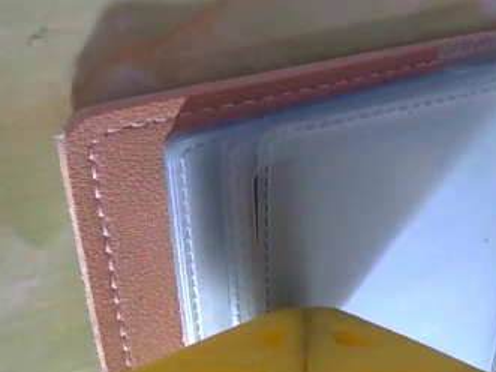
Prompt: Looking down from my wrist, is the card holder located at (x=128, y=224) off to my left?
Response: yes

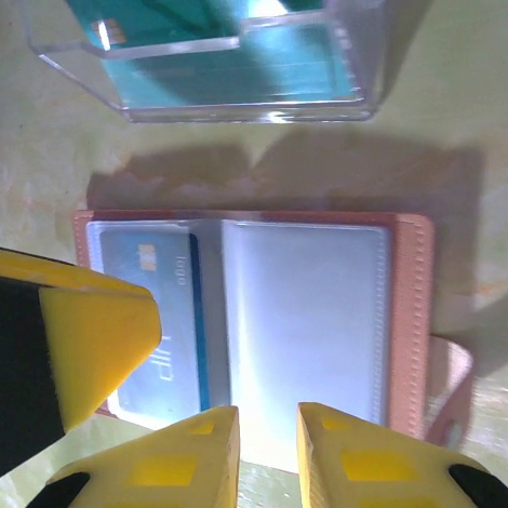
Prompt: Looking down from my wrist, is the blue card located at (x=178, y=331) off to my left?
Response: yes

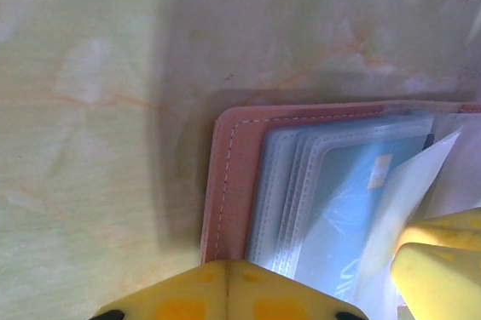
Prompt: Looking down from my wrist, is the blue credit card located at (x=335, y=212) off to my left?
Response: no

